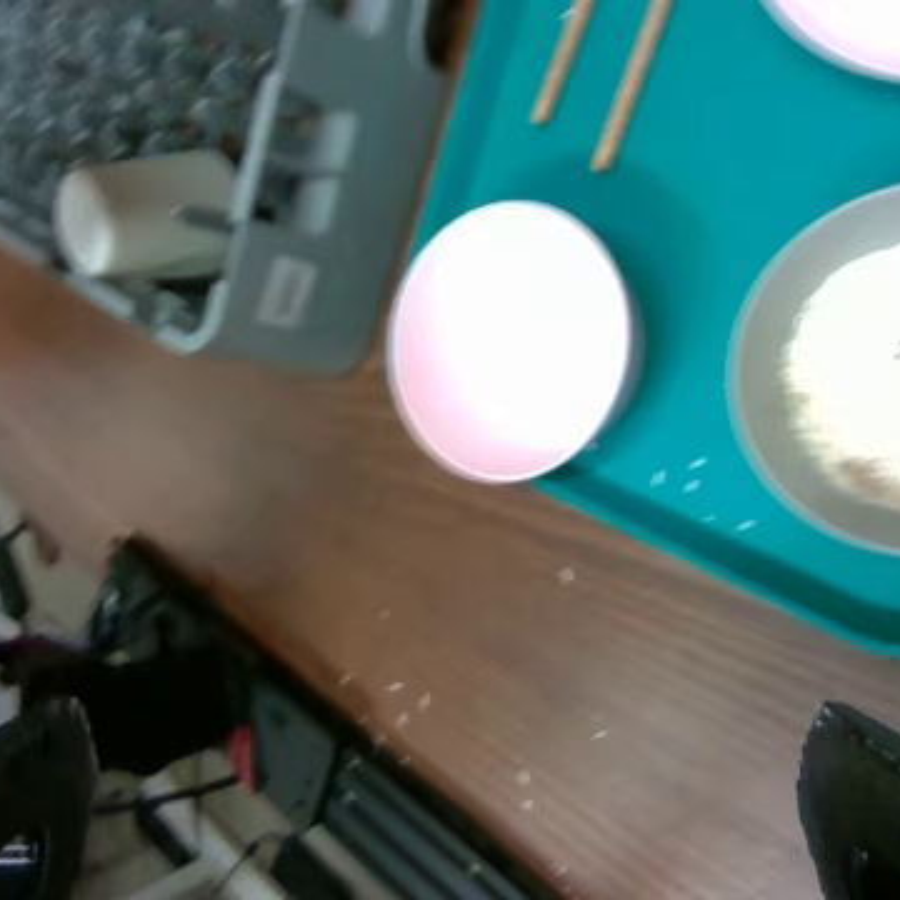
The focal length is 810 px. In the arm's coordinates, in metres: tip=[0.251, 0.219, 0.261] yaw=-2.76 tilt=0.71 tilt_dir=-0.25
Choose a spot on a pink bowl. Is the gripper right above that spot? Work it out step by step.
Pink bowl: pixel (513, 311)
Where the gripper would land: (818, 532)
Gap right in the picture ~ -0.132 m
Gap up in the picture ~ 0.087 m
Picture right, in the arm's axes = (cos(yaw), sin(yaw)) = (cos(-2.76), sin(-2.76)) = (-0.928, -0.372)
Picture up, in the arm's axes = (-sin(yaw), cos(yaw)) = (0.372, -0.928)
Move = gap right * picture right + gap up * picture up = -0.132 * (-0.928, -0.372) + 0.087 * (0.372, -0.928) = (0.155, -0.032) m
Goal = tip + move = (0.251, 0.219) + (0.155, -0.032) = (0.406, 0.187) m
Length of the move = sqrt(0.155**2 + (-0.032)**2) = 0.158 m
Lined up (within 0.02 m)? 0.158 >= 0.02, so no
